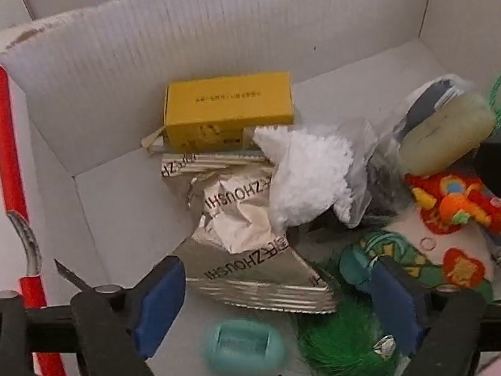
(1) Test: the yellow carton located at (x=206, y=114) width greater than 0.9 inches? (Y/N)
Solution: Y
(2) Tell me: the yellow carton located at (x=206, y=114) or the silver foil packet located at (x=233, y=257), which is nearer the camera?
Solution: the silver foil packet
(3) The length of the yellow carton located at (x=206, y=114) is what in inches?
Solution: 2.7 inches
